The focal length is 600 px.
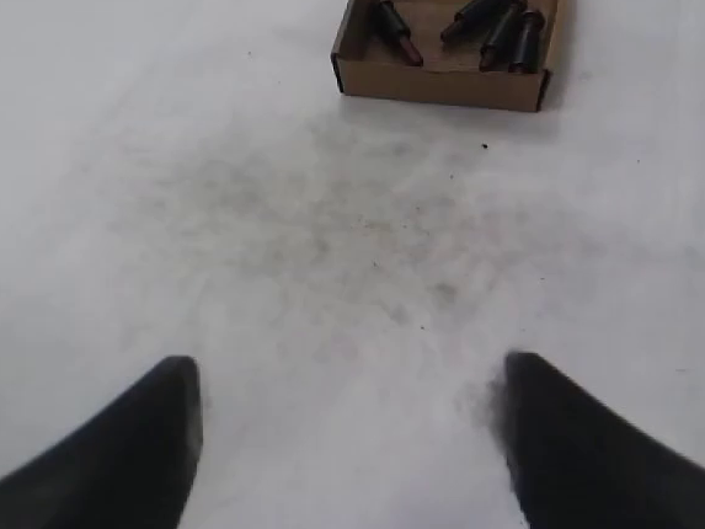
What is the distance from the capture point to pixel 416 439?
0.336 m

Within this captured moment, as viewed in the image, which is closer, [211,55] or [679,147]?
[679,147]

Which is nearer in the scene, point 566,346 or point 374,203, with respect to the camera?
point 566,346

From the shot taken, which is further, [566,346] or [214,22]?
[214,22]

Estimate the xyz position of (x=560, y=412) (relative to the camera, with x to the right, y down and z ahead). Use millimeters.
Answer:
(32, 23, 94)

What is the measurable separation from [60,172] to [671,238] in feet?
1.418

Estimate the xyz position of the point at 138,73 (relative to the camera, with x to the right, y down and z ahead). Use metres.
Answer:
(-0.182, -0.162, 0.506)

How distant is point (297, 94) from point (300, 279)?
0.165 metres

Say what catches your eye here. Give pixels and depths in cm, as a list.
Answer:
- shallow brown cardboard box (443, 86): 42.7 cm

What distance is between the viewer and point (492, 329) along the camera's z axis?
1.177ft

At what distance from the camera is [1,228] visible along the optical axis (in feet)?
1.458

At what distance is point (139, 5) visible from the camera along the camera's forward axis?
550 millimetres

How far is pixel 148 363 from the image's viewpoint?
378 mm

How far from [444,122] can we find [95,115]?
0.283 meters

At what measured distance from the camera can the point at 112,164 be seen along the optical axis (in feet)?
1.511

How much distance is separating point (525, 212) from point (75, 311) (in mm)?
303

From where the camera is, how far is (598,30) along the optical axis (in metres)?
0.458

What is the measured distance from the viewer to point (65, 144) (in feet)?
1.566
